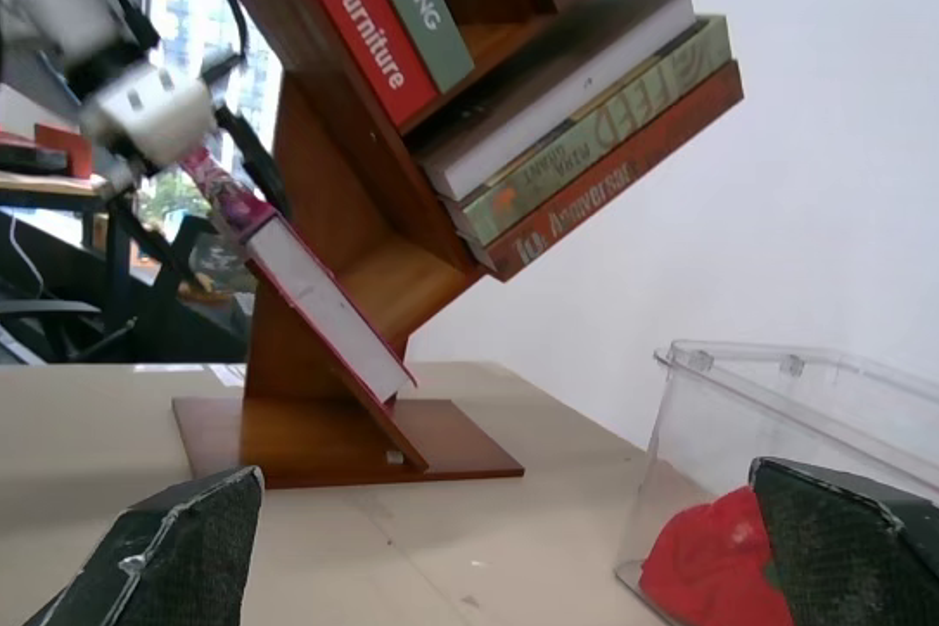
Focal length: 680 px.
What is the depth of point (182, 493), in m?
0.084
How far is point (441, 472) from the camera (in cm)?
59.8
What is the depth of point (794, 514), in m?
0.090
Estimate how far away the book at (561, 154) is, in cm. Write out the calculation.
Actual span ≈ 25.5 cm
Endpoints: (458, 228), (727, 36)
Apparent span = √((727 - 458)² + (228 - 36)²) = 330 px
Distance from the camera = focal length · actual span / apparent span = 680 · 25.5 / 330 = 52.5 cm
